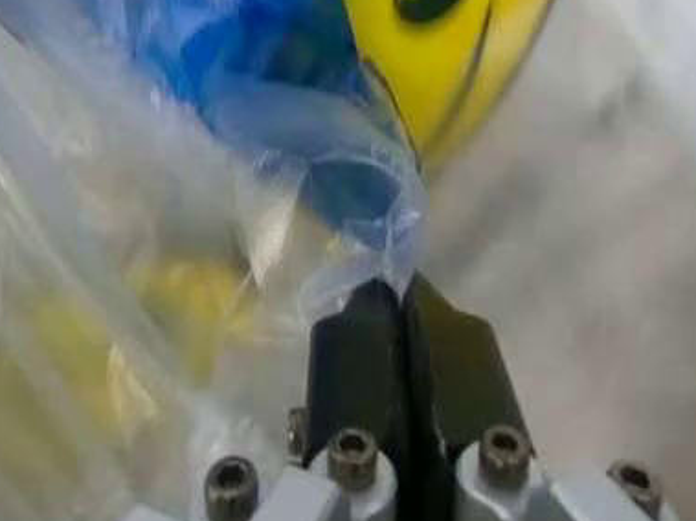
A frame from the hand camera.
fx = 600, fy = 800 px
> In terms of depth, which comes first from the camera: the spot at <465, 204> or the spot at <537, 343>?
The spot at <465, 204> is closest.
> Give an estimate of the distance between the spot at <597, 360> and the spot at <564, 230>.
Looks like 6.4 centimeters.
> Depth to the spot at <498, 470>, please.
Around 8.5 centimeters.
